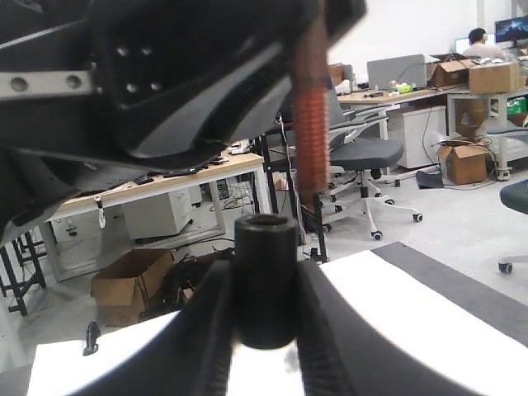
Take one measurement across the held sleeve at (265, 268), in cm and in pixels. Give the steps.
Actual size ≈ 3.6 cm
Opposite edges: (265, 214), (265, 349)
Apparent size = 349 - 214 = 135 px
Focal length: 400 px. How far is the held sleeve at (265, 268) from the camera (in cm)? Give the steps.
Depth = focal length · actual size / apparent size = 400 · 3.6 / 135 = 10.7 cm
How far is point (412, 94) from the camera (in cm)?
330.4
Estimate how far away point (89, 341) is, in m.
0.648
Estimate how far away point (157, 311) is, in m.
1.965
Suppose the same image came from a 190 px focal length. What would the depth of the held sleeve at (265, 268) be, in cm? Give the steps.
Depth = focal length · actual size / apparent size = 190 · 3.6 / 135 = 5.1 cm
